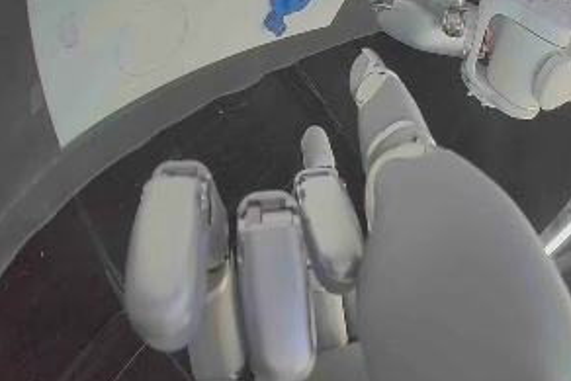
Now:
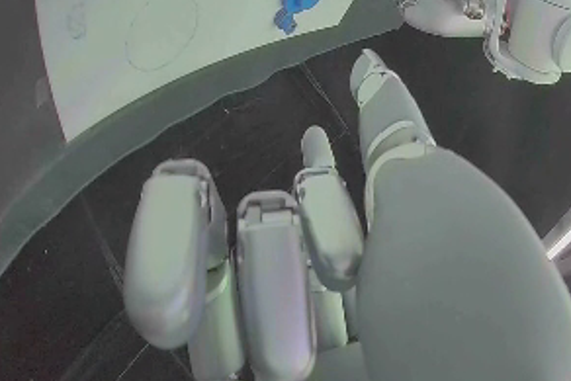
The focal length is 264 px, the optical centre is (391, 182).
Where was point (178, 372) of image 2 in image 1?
[177, 373]
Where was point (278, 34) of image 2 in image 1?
[269, 36]
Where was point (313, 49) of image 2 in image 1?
[306, 50]
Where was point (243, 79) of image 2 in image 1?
[234, 81]
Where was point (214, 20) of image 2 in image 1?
[203, 24]
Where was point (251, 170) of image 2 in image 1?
[245, 171]
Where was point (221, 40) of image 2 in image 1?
[212, 43]
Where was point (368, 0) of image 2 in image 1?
[359, 1]
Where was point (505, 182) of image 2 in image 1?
[500, 181]
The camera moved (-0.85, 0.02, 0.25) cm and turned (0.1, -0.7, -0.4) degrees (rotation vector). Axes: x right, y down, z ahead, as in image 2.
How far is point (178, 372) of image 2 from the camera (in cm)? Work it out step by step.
Match in image 1: (177, 373)
Lens distortion: too large to triangulate
Depth by eye ≈ 45.5 cm
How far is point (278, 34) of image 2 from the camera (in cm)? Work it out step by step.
Match in image 1: (269, 36)
Lens distortion: too large to triangulate
Depth by eye ≈ 29.6 cm
